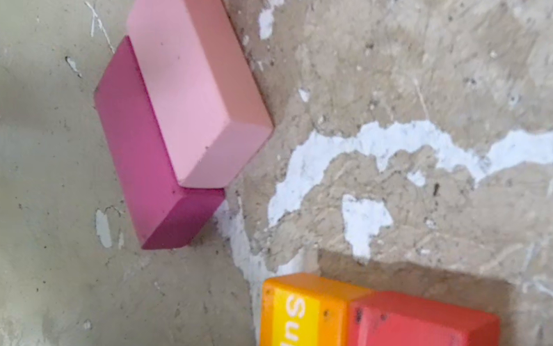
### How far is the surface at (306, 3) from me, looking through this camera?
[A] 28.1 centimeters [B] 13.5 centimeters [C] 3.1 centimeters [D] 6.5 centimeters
[B] 13.5 centimeters

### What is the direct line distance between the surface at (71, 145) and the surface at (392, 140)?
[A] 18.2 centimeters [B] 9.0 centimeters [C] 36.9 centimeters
[A] 18.2 centimeters

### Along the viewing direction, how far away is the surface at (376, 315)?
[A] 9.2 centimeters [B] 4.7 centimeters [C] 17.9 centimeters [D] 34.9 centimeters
[A] 9.2 centimeters

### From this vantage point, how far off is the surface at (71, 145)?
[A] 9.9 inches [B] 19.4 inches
[A] 9.9 inches

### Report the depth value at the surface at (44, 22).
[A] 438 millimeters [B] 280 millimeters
[B] 280 millimeters

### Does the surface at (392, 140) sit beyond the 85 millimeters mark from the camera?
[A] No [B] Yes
[B] Yes

